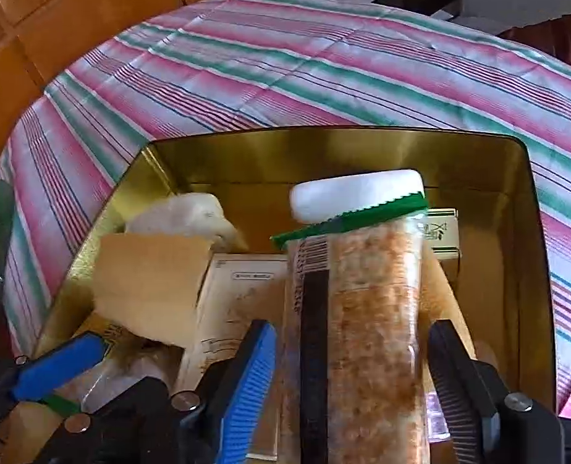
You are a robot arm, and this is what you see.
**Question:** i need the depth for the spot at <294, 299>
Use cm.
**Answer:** 12.6 cm

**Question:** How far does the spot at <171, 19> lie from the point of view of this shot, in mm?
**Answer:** 639 mm

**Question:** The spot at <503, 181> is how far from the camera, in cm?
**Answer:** 20.7 cm

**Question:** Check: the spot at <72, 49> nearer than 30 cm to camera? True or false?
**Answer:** false

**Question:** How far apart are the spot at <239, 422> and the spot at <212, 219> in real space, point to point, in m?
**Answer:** 0.171 m

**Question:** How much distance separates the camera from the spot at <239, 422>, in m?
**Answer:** 0.082 m

